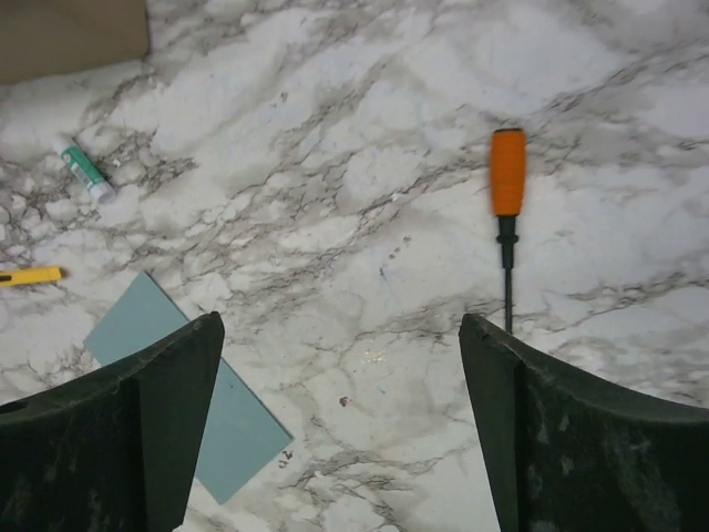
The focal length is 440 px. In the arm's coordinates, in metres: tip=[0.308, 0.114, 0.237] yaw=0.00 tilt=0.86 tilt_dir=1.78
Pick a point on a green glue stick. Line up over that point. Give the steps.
Green glue stick: at (64, 146)
Where the gripper would land: (416, 281)
Error right in the picture ≈ -0.346 m
Error up in the picture ≈ 0.136 m
Picture right, in the arm's axes = (cos(yaw), sin(yaw)) = (cos(0.00), sin(0.00)) = (1.000, 0.000)
Picture up, in the arm's axes = (-sin(yaw), cos(yaw)) = (0.000, 1.000)
Move = error right × picture right + error up × picture up = -0.346 × (1.000, 0.000) + 0.136 × (0.000, 1.000) = (-0.346, 0.136) m
Goal = tip + move = (0.308, 0.114) + (-0.346, 0.136) = (-0.038, 0.250) m
Length of the move = √((-0.346)² + 0.136²) = 0.372 m
Lined up already (within 0.02 m)? 0.372 ≥ 0.02, so no
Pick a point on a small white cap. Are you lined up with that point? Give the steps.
Small white cap: at (102, 193)
Where the gripper would land: (416, 281)
Error right in the picture ≈ -0.298 m
Error up in the picture ≈ 0.086 m
Picture right, in the arm's axes = (cos(yaw), sin(yaw)) = (cos(0.00), sin(0.00)) = (1.000, 0.000)
Picture up, in the arm's axes = (-sin(yaw), cos(yaw)) = (0.000, 1.000)
Move = error right × picture right + error up × picture up = -0.298 × (1.000, 0.000) + 0.086 × (0.000, 1.000) = (-0.298, 0.086) m
Goal = tip + move = (0.308, 0.114) + (-0.298, 0.086) = (0.010, 0.200) m
Length of the move = √((-0.298)² + 0.086²) = 0.310 m
Lined up (within 0.02 m)? 0.310 ≥ 0.02, so no
